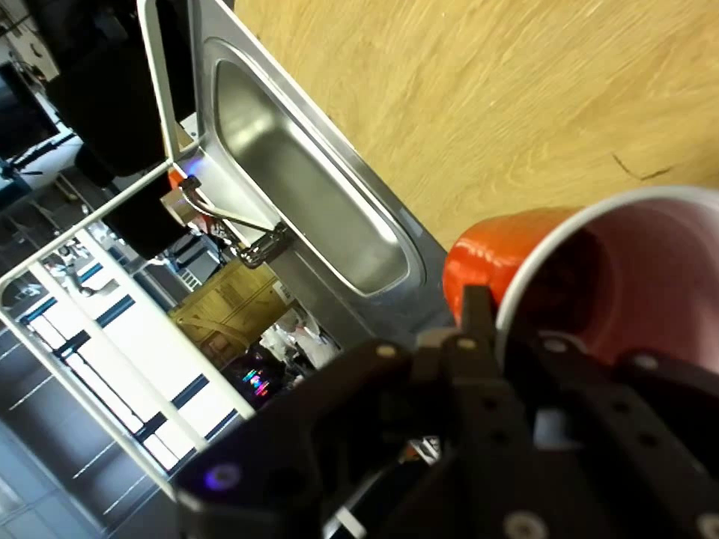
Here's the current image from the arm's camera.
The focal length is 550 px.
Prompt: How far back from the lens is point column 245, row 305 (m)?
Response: The camera sees point column 245, row 305 at a depth of 1.518 m.

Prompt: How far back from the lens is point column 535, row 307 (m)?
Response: The camera sees point column 535, row 307 at a depth of 0.230 m.

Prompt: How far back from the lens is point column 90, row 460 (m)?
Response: The camera sees point column 90, row 460 at a depth of 5.205 m.

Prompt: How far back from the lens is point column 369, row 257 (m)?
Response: The camera sees point column 369, row 257 at a depth of 0.898 m.

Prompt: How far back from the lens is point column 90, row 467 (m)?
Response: The camera sees point column 90, row 467 at a depth of 5.166 m.

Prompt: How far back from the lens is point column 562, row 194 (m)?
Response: The camera sees point column 562, row 194 at a depth of 0.444 m.

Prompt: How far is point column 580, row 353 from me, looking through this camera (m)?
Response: Along the camera's viewing axis, point column 580, row 353 is 0.125 m out.

